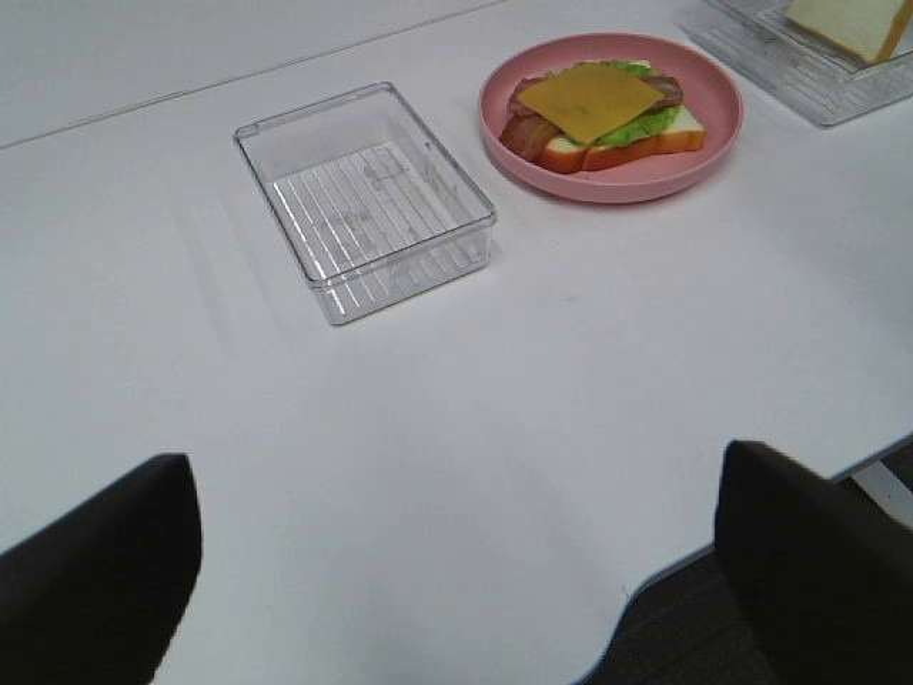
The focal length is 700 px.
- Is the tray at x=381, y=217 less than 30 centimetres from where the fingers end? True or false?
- False.
